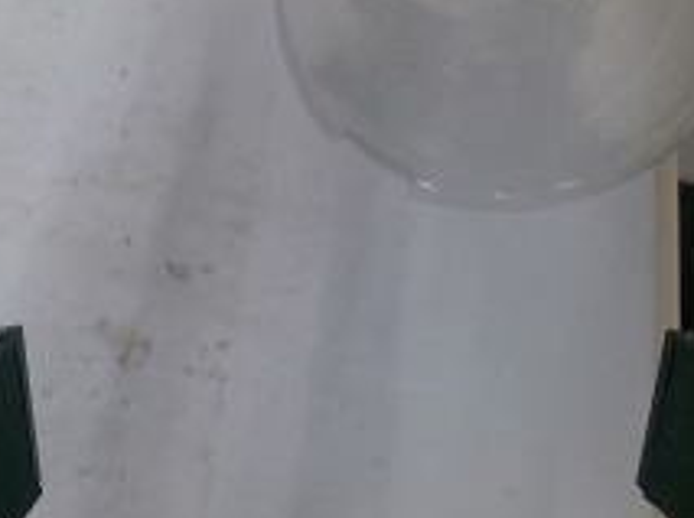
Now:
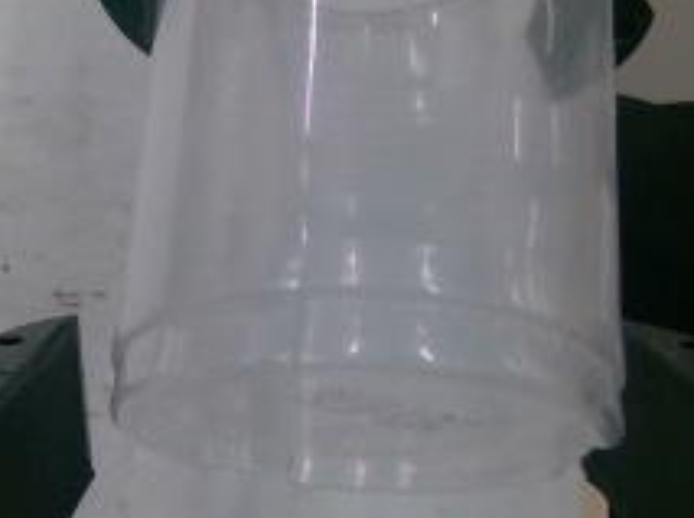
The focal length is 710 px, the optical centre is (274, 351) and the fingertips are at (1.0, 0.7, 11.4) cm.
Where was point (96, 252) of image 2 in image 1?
[206, 234]
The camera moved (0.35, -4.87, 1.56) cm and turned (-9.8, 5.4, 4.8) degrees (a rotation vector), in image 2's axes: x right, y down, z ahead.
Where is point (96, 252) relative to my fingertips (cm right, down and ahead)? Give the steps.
Same point in image 1: (206, 234)
Lens distortion: small
Corrected for the turn = (206, 234) rotated by (9.8, -5.4, -4.8) degrees = (118, 111)
Disparity in y = 111 - 252 = -141 px
Pixels from centre = 111 - 351 = -240 px
Depth = (focal length * move down - pixels from centre * move ahead) / disparity = (710 * (-4.87) - (-240) * 1.56) / (-141) = (-3457.7 - (-374.4)) / (-141) = -3083.3 / (-141) = 21.9 cm
Right of the camera = (x - centre x) * depth / focal length = (96 - 274) * 21.9 / 710 = -5.5 cm
Down from the camera = (y - centre y) * depth / focal length = (252 - 351) * 21.9 / 710 = -3.1 cm
From the fingertips = (right, down, depth) - fingertips = (-5.5, -3.1, 21.9) - (1.0, 0.7, 11.4) = (-6.5, -3.8, 10.5) cm
Between the fingers? no
